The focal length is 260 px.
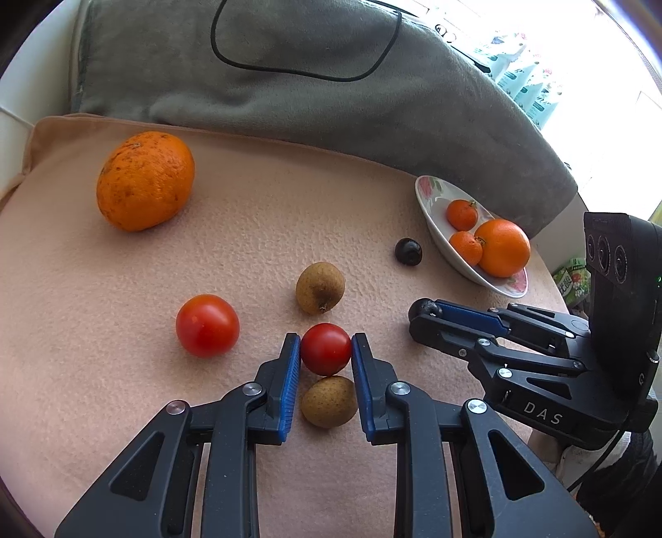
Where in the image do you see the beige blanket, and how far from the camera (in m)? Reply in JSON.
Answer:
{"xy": [248, 215], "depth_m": 0.175}

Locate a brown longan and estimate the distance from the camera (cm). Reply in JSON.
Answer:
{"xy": [328, 400], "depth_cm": 10.3}

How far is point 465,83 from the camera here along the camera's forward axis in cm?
18.4

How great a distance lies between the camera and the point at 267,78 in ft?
0.60

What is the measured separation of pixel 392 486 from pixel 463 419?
72mm

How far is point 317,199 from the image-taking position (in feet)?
0.70

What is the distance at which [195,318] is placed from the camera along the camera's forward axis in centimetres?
9.6

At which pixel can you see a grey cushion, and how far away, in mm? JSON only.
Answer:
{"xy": [289, 83], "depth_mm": 188}

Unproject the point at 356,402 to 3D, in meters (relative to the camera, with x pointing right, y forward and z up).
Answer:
(0.014, 0.107, -0.059)

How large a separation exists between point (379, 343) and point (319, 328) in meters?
0.05

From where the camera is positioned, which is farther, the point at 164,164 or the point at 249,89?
the point at 249,89

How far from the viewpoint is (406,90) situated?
19.2cm

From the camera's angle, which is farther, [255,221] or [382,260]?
[382,260]

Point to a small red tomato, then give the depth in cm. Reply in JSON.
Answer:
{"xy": [325, 349], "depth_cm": 11.2}

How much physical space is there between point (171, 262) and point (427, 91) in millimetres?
268

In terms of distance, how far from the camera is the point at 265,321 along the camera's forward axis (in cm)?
13.4

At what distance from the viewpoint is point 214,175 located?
187 millimetres

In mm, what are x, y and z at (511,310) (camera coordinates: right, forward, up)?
(139, 153, -27)

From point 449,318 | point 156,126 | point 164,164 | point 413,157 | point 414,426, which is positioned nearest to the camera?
point 414,426

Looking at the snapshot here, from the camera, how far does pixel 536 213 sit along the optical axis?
1.208 ft

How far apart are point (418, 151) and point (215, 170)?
0.723ft
